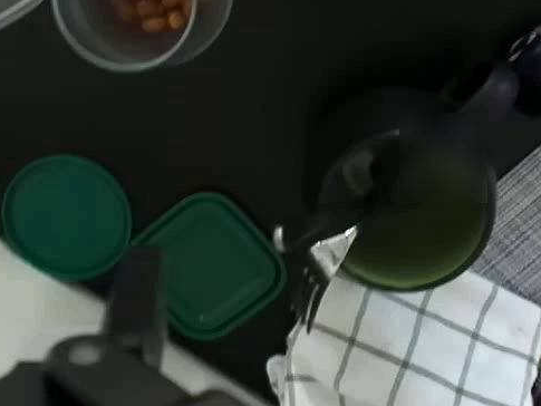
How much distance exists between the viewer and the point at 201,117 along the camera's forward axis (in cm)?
51.1

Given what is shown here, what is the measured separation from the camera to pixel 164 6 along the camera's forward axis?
47.8 cm

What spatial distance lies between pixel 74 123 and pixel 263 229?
0.460 feet

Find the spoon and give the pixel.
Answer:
[290,237]

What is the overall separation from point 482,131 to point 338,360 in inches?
7.09

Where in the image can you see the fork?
(308,296)

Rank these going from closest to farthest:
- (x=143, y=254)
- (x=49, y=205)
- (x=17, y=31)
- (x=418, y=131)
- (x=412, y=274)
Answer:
(x=143, y=254)
(x=418, y=131)
(x=412, y=274)
(x=17, y=31)
(x=49, y=205)

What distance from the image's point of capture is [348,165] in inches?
16.12

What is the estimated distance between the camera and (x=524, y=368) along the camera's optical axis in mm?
511

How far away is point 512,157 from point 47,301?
0.306 m

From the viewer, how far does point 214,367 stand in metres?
0.572

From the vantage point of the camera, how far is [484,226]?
0.411 m

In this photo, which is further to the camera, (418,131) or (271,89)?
(271,89)

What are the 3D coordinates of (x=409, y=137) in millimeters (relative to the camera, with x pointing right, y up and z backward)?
(67, 32, -402)

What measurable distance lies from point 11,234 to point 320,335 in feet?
0.707

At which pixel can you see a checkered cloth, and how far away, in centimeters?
[421, 363], 49.9 centimeters

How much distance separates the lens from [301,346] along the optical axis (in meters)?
0.525

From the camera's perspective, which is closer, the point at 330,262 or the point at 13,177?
the point at 330,262

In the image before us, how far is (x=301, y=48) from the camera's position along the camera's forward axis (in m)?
0.492

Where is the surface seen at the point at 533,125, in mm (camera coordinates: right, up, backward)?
(156, 46, -496)
